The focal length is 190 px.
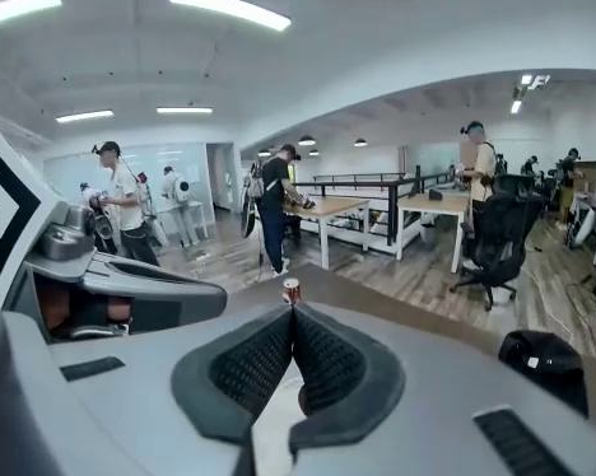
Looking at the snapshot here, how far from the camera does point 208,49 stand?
2250 millimetres

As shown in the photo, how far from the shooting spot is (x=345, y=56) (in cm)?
200.9

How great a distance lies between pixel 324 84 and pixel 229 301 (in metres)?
3.285

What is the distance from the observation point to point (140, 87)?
2.567 metres

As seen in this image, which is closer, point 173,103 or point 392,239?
point 392,239

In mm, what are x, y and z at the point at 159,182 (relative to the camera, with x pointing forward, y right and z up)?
(4124, -3533, 1312)

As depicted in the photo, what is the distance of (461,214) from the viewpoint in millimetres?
1644

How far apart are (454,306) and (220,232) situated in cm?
433.1

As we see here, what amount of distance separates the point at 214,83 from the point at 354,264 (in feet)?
16.029

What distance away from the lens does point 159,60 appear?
2190 millimetres

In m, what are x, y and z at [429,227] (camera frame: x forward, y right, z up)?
(2.714, 2.087, 0.118)

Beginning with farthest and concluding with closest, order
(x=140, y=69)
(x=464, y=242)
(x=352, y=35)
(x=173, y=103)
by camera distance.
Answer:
(x=173, y=103) → (x=140, y=69) → (x=352, y=35) → (x=464, y=242)

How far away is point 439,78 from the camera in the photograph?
52.71 inches

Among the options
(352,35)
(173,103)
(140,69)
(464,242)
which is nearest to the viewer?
(464,242)

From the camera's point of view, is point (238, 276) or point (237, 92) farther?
point (237, 92)

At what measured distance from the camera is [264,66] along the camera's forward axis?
10.131 ft

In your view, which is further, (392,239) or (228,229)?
(228,229)

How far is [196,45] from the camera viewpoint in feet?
6.786

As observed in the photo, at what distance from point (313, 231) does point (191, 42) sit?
413.2cm

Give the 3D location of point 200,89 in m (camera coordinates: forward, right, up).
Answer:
(3.492, -2.385, 3.506)

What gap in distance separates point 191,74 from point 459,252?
5724 mm

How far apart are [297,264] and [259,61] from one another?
13.094ft

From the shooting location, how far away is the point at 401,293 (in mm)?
1749
